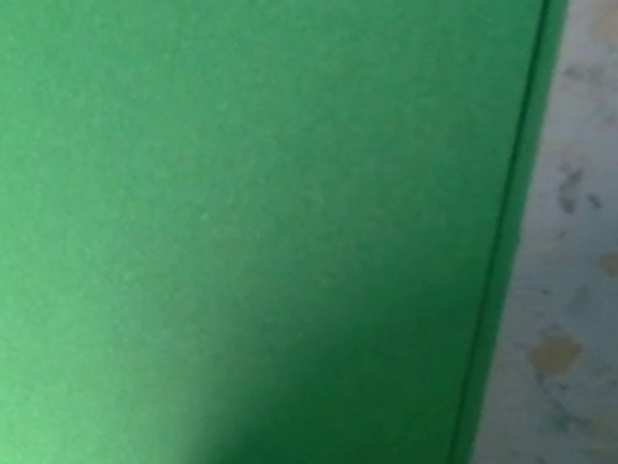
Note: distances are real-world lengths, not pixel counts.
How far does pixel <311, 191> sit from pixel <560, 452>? Around 2.9 cm.
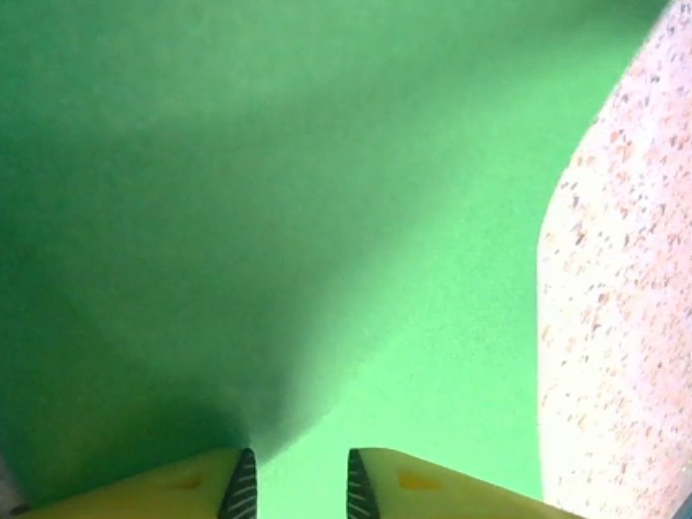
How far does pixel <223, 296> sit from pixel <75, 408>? Around 2.1 cm.
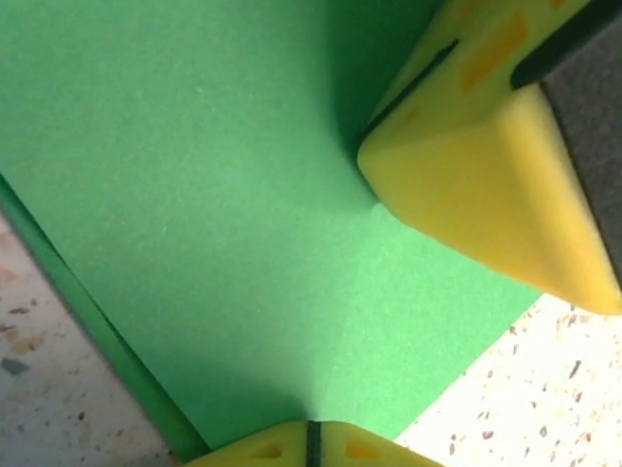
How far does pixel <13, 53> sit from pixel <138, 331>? Around 3.7 cm.
